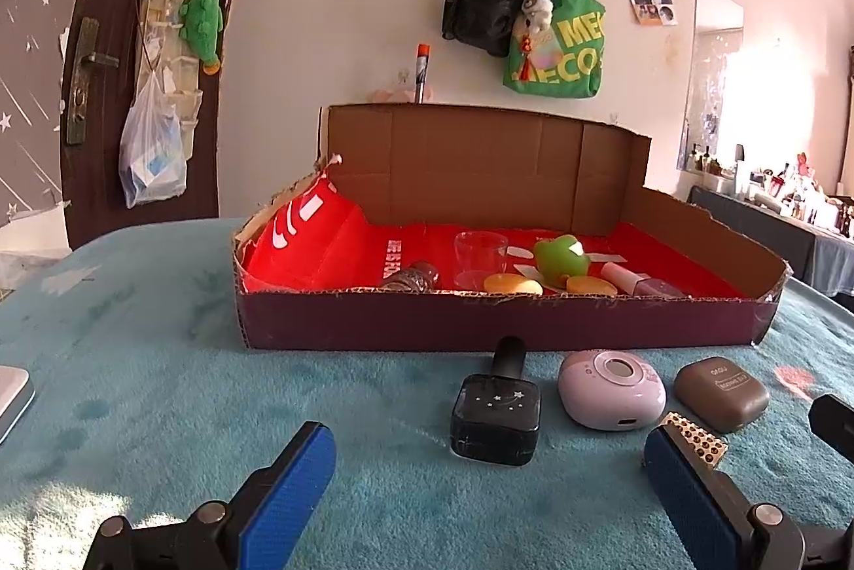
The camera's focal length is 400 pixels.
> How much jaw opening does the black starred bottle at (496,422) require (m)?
~0.033 metres.
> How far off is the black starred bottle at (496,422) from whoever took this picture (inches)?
~5.8 inches.
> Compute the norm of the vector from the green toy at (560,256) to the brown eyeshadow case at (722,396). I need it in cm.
~16.4 centimetres.
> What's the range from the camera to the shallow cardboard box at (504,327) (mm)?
~211 millimetres.
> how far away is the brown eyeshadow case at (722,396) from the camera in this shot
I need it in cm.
~17.6 centimetres.
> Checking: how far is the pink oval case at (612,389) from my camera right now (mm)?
~169 millimetres.
